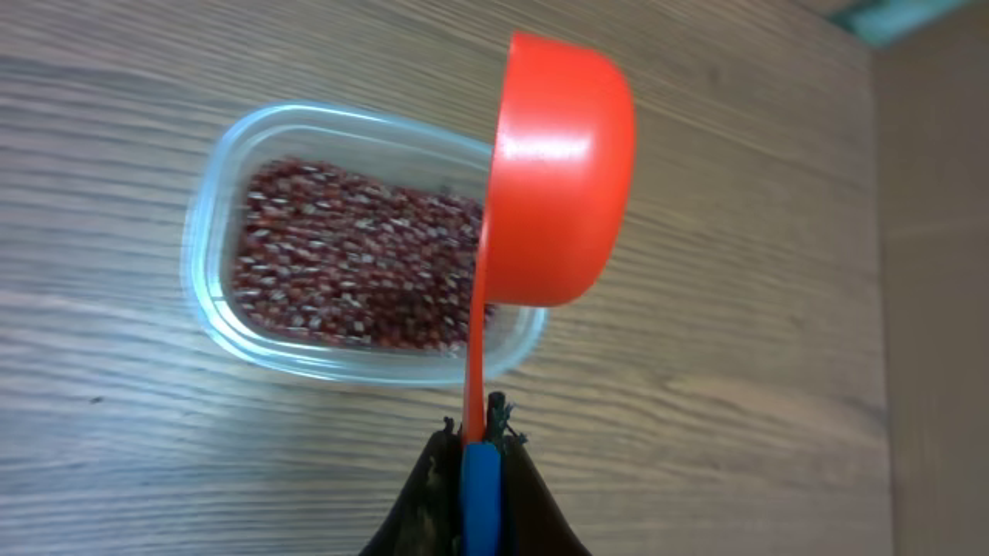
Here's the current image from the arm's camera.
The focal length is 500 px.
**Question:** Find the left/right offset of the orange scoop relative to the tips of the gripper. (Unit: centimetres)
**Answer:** 1.5 cm right.

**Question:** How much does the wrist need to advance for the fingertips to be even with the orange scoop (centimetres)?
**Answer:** Around 3.4 cm.

